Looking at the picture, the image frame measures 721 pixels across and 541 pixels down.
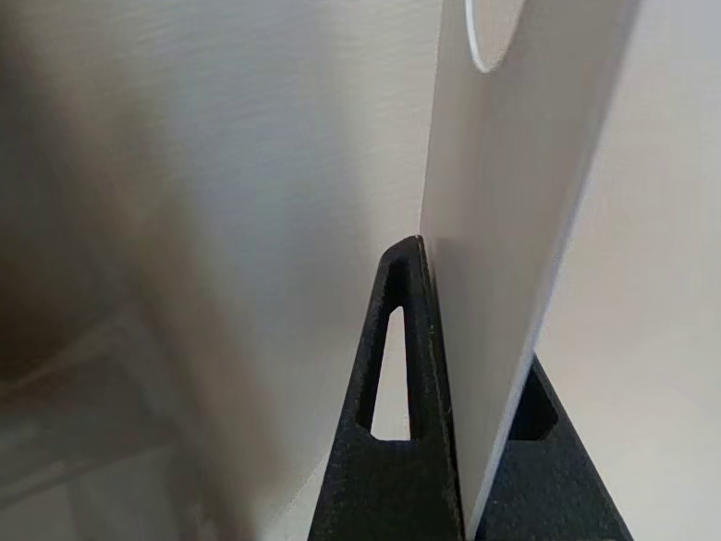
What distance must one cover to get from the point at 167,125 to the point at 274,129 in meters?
0.026

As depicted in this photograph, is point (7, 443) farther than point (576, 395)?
No

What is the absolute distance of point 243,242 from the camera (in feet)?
0.524

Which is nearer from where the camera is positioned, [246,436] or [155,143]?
[155,143]

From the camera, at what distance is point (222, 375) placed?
0.573 feet

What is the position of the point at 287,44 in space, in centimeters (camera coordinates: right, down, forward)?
(-1.7, -5.3, 14.3)

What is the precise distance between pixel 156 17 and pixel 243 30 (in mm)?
19

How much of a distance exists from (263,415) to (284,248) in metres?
0.058

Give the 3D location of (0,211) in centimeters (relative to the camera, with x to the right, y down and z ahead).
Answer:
(-7.4, -1.2, 12.5)

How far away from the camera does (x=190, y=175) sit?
144 mm

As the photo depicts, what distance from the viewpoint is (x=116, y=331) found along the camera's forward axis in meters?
0.150

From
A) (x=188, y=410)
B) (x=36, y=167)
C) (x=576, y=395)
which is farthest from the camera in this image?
(x=576, y=395)

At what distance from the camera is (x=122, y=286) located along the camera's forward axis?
0.146 meters

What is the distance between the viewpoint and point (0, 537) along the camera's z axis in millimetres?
156

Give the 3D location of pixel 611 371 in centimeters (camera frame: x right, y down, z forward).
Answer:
(12.4, 5.0, 29.2)

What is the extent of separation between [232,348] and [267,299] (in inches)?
0.69

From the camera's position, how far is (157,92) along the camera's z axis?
0.132 m

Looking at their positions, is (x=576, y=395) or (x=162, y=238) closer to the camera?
(x=162, y=238)

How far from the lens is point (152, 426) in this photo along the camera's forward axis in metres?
0.169

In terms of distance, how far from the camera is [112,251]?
0.141 m

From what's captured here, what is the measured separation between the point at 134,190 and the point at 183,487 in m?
0.097

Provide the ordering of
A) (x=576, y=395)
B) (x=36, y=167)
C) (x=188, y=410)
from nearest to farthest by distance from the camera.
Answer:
(x=36, y=167)
(x=188, y=410)
(x=576, y=395)
